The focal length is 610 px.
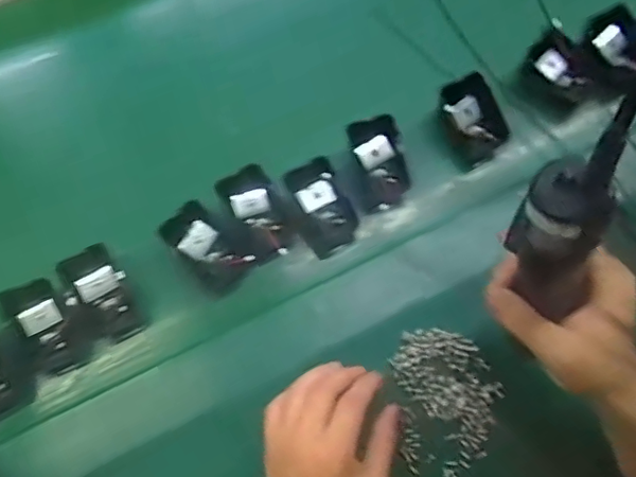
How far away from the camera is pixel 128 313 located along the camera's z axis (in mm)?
501

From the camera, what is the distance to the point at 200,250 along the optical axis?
498mm

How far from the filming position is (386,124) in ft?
1.682

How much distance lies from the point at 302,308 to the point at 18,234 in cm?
52.8

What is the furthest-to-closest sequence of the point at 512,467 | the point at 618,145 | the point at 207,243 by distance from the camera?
1. the point at 207,243
2. the point at 512,467
3. the point at 618,145

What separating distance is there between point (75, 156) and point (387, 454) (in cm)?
61.8

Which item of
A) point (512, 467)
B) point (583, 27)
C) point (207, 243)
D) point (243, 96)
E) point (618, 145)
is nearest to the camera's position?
point (618, 145)

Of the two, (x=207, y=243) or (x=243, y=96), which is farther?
(x=243, y=96)

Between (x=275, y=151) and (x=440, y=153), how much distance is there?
0.303 meters

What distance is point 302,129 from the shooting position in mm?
902

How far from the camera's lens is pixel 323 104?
85.8 centimetres

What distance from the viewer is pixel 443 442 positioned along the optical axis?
466mm

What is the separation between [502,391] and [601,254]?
0.525ft

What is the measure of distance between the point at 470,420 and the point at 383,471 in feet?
0.279

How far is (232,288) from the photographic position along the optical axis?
1.722 feet

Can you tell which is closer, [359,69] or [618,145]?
[618,145]

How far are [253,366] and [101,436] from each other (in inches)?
5.81

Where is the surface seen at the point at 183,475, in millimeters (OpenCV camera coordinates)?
(-117, 207, 535)

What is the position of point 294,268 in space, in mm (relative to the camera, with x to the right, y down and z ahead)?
(-20, 26, 524)

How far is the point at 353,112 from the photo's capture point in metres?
0.828

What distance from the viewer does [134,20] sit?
744mm

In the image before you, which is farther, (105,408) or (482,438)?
(105,408)

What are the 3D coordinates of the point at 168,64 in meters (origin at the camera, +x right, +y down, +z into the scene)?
(-0.197, -0.229, 0.803)
